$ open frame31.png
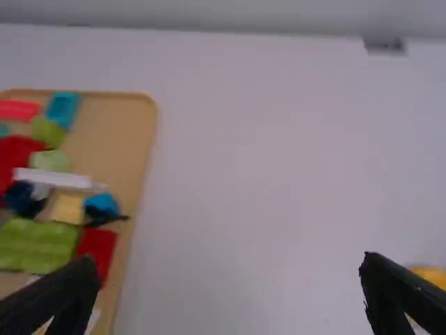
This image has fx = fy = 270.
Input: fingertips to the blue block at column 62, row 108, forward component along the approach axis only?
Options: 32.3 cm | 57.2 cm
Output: 32.3 cm
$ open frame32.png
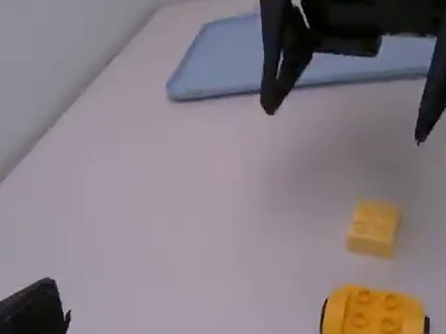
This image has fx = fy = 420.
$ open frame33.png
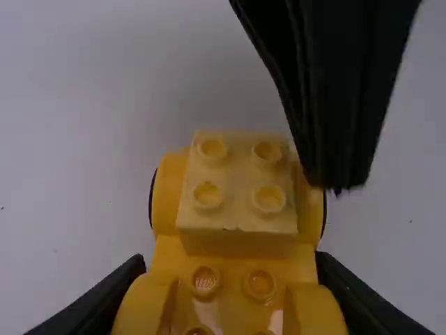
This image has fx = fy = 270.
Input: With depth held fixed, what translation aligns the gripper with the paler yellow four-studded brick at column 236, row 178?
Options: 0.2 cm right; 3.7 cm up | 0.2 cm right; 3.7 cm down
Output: 0.2 cm right; 3.7 cm up
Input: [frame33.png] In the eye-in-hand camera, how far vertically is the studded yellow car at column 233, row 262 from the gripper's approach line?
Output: 1.4 cm up
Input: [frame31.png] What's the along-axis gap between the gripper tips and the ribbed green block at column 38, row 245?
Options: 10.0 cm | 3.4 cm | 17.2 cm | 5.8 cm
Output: 17.2 cm
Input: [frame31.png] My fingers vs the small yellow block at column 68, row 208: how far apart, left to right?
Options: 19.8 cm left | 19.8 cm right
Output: 19.8 cm left
